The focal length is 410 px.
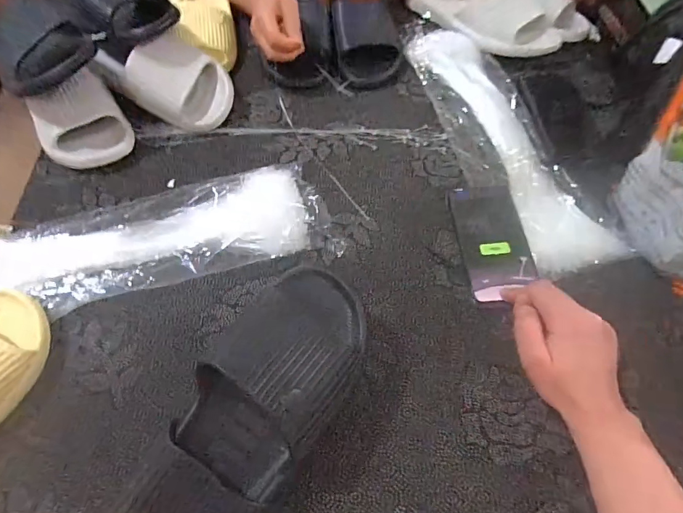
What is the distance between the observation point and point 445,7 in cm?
73.6

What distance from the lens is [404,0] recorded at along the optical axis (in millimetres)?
718

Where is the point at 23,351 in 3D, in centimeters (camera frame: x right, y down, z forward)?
(-30.9, 9.2, 36.6)

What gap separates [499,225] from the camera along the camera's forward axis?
50.9cm

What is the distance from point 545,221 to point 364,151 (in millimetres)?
243

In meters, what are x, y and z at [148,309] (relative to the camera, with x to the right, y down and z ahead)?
(-0.207, 0.057, 0.418)

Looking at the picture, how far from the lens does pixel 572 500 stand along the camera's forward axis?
362 millimetres

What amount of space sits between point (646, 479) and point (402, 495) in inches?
7.40

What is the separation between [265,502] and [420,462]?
14.6cm

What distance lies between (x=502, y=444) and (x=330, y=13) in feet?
2.095

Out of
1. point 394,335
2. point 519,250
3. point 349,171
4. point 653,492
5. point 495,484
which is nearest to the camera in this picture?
point 653,492

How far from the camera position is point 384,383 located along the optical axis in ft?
1.328

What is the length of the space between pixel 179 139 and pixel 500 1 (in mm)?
539

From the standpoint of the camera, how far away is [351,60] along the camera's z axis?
64.5 cm

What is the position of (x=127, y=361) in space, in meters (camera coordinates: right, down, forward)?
(-0.219, 0.108, 0.394)

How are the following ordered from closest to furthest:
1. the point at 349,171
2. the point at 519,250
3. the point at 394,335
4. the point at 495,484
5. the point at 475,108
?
the point at 495,484 < the point at 394,335 < the point at 519,250 < the point at 349,171 < the point at 475,108

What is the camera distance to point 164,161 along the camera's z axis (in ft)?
1.787

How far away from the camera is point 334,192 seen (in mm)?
526

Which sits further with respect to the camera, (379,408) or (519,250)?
(519,250)

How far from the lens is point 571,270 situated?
1.577ft

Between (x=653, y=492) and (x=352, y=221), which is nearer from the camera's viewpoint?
(x=653, y=492)

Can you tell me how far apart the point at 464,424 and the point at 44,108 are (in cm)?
61.3
